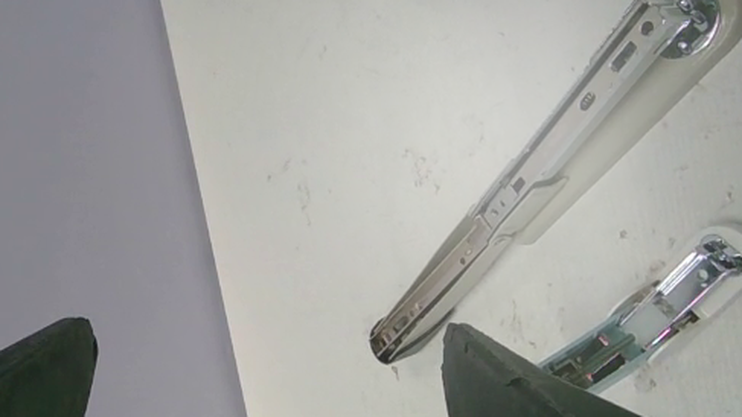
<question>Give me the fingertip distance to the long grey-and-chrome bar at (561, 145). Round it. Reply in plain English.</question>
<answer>Around 21 cm to the long grey-and-chrome bar at (561, 145).</answer>
